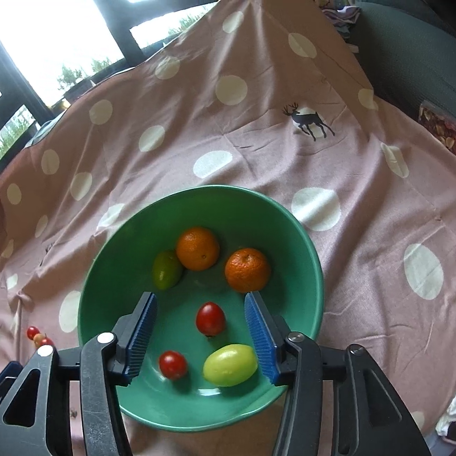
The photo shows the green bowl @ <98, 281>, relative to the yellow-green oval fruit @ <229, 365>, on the left.
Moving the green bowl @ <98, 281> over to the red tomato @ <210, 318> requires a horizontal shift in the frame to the right.
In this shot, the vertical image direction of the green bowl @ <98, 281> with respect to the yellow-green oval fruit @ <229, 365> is up.
